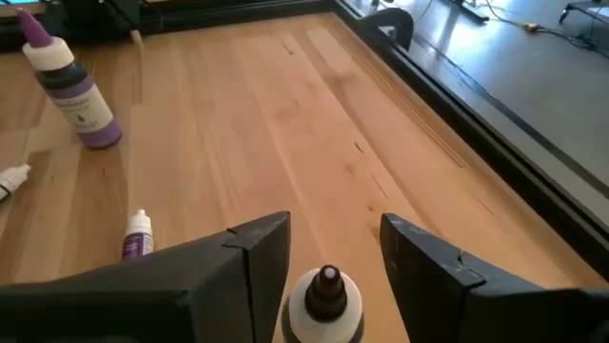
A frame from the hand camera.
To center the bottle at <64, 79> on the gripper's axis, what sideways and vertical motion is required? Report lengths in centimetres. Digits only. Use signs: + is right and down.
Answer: -20.9, -3.9
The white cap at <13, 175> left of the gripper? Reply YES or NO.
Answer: YES
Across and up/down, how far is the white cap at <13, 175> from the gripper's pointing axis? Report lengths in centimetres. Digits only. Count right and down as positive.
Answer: -25.9, 3.7
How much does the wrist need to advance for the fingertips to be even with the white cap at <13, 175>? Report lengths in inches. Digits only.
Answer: 5.6
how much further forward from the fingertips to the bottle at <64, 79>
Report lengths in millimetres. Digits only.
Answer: 159
